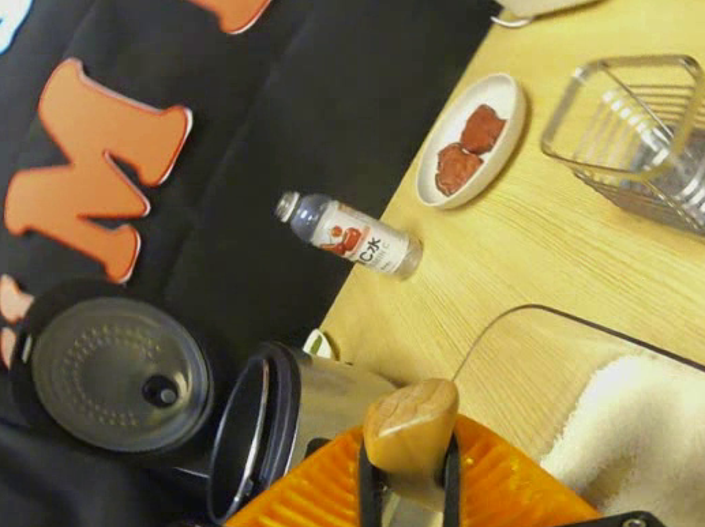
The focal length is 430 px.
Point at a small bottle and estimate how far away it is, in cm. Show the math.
Position in the image: (347, 232)
Opposite edges: (279, 202), (416, 265)
Span in pixels = √((416 − 279)² + (265 − 202)²) = 151 px
Real span ≈ 19.0 cm
Distance = focal length × real span ÷ span in pixels = 430 × 19.0 ÷ 151 = 54.1 cm
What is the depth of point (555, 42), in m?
0.494
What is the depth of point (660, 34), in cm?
31.8
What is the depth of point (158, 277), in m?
0.716
